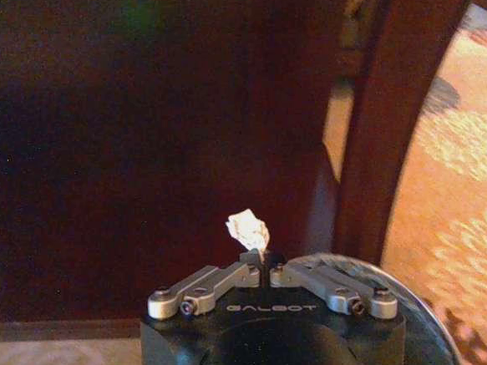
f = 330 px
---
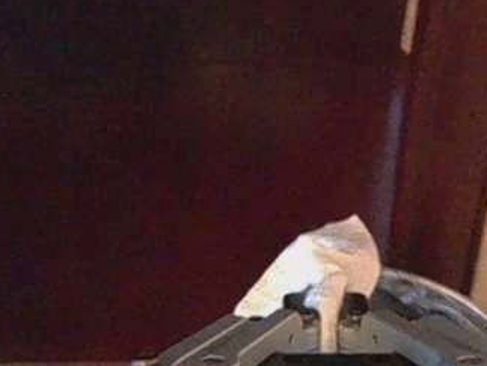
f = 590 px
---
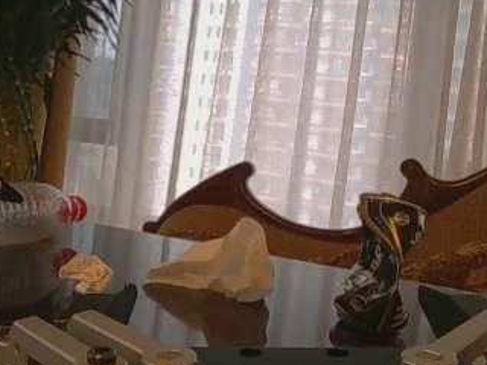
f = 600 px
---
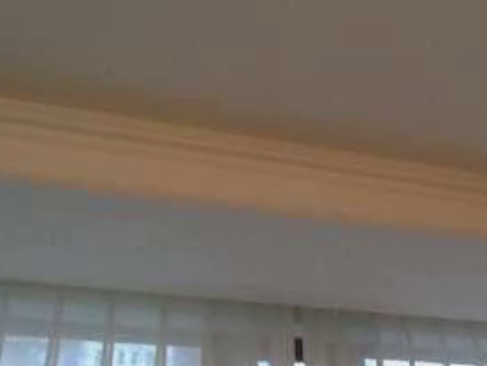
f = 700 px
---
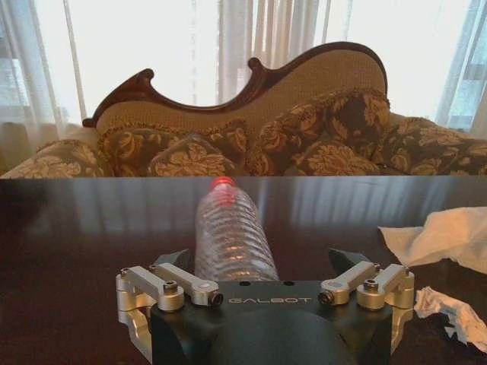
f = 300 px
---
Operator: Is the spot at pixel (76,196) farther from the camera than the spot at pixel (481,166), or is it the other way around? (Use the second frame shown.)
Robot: the spot at pixel (76,196)
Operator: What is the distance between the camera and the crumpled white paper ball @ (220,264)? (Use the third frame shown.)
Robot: approximately 46.3 centimetres
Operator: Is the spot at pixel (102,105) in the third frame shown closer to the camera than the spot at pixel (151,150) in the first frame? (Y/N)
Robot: N
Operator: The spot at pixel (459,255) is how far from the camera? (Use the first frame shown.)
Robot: approximately 70.0 centimetres
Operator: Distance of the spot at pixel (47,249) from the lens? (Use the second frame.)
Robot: approximately 66.0 centimetres
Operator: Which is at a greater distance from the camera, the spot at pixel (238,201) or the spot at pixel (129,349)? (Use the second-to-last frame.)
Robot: the spot at pixel (129,349)
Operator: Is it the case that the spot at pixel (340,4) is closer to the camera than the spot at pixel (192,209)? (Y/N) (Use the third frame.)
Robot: N
